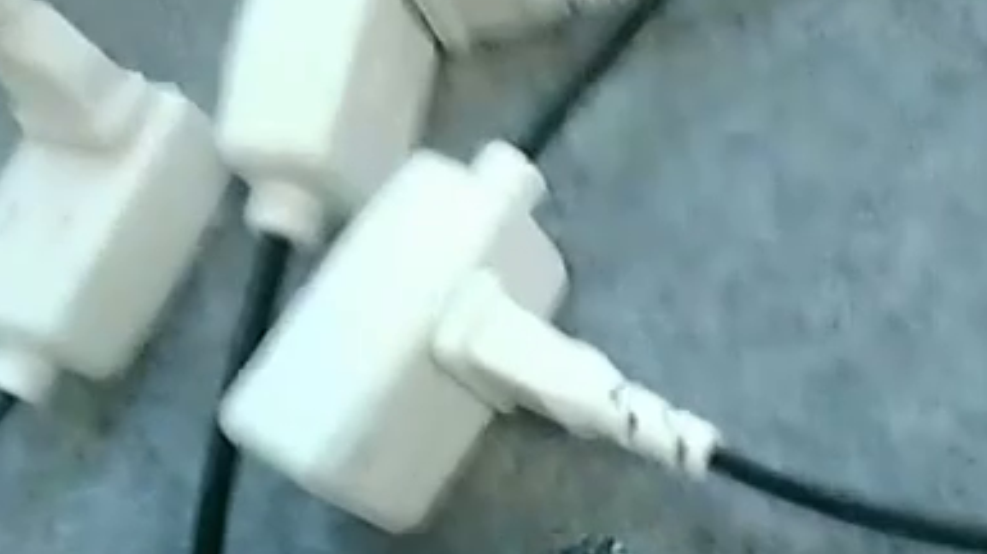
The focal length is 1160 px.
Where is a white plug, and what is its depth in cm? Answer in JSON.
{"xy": [575, 380], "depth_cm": 17.3}
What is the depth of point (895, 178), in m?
0.19
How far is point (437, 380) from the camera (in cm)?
18.3
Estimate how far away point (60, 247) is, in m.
0.21
